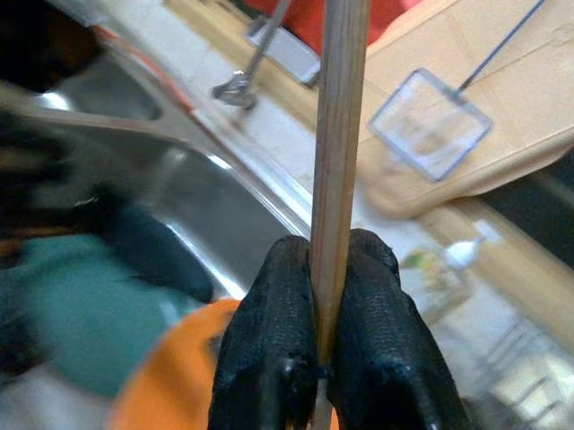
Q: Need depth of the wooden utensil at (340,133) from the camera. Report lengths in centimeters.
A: The depth of the wooden utensil at (340,133) is 6.7 cm.
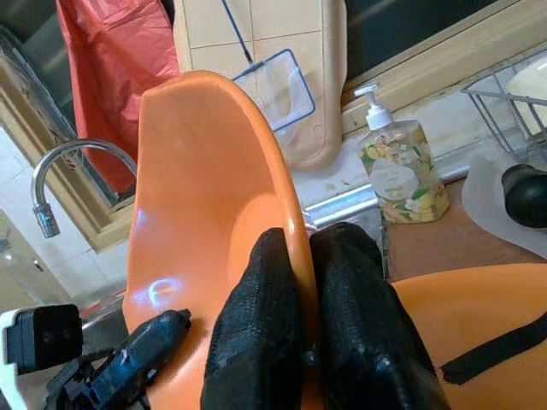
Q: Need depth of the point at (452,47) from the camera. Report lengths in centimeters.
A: The depth of the point at (452,47) is 50.1 cm.
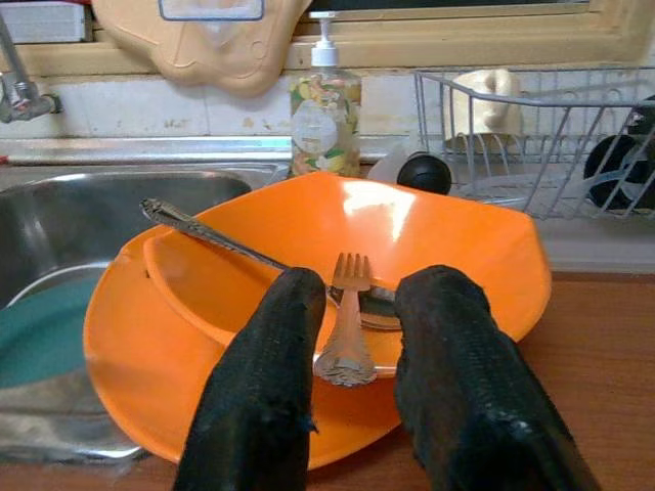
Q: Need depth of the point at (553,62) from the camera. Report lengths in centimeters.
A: The depth of the point at (553,62) is 53.9 cm.
